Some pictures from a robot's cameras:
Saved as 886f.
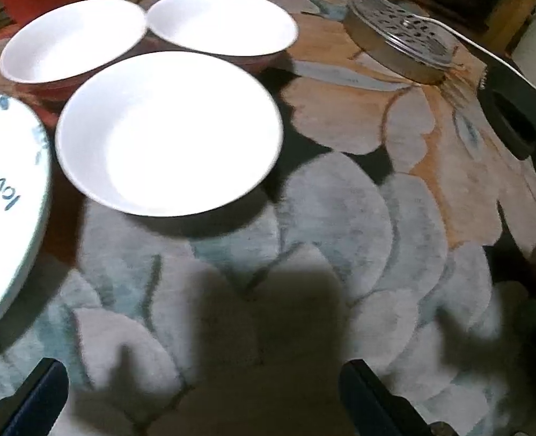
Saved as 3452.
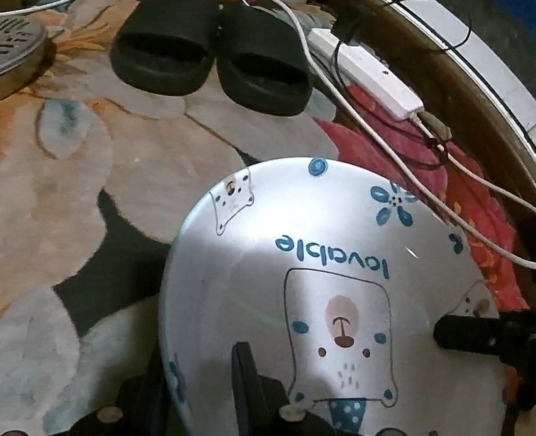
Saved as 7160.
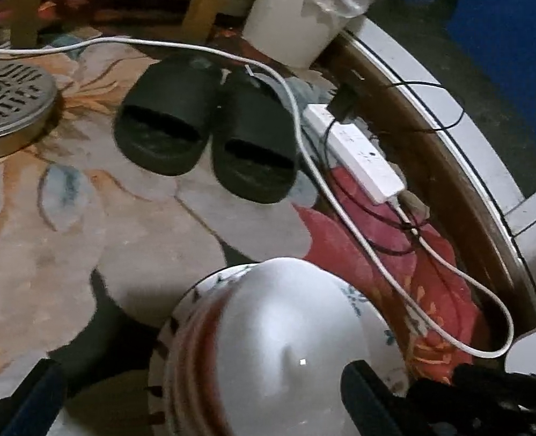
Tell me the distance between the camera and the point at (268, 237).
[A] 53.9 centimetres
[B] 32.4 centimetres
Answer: B
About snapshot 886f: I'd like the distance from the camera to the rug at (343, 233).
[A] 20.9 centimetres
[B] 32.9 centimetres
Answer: A
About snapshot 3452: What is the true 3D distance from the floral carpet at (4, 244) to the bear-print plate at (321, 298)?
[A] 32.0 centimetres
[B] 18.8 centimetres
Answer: B
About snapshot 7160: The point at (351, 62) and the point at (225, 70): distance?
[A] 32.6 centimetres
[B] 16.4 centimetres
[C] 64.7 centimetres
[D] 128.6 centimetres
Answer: A
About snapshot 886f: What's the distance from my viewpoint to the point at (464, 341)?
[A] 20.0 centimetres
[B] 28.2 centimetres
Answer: A
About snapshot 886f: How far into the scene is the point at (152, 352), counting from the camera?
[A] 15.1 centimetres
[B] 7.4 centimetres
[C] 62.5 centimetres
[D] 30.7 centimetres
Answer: A
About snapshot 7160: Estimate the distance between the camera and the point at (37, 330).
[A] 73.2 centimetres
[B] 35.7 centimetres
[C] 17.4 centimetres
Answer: C
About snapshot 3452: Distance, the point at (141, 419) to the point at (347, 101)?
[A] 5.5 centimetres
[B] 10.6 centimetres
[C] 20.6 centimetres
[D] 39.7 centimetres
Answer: D
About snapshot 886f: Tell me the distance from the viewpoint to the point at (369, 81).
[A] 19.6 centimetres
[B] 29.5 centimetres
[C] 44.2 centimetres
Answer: B
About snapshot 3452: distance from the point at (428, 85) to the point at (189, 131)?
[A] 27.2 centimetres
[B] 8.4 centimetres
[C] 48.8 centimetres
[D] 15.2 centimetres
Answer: C
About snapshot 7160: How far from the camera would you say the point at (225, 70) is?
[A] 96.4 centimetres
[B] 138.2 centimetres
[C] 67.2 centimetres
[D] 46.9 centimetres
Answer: D
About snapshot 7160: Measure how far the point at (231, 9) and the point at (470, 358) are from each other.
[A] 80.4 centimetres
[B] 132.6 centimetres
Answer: A
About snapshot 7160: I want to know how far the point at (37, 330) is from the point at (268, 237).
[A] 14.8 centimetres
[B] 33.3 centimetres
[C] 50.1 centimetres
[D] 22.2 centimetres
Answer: D
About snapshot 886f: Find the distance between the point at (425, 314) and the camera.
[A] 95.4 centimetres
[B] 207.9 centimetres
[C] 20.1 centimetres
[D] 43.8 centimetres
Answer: C
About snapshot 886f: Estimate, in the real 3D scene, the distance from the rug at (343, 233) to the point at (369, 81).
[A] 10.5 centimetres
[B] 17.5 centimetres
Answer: B
